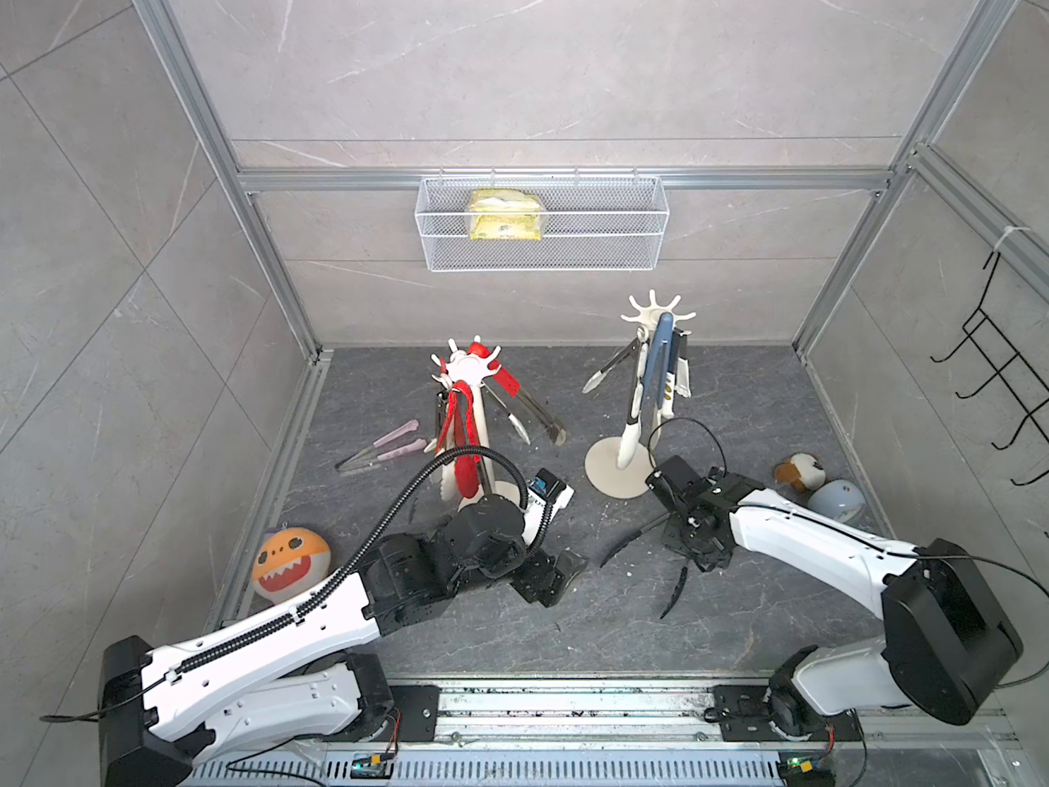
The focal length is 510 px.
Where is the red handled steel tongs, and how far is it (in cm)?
(513, 388), 75.0 cm
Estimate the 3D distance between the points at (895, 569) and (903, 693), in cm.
11.4
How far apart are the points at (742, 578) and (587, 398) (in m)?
0.47
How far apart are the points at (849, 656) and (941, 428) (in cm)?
51.9
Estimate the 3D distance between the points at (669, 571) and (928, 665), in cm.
47.8
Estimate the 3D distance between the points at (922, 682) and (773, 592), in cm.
44.3
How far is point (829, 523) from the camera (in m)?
0.53
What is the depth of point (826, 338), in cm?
121.7
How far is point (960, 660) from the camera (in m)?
0.43
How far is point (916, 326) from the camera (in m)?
0.93
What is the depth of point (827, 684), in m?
0.59
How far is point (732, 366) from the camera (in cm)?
119.9
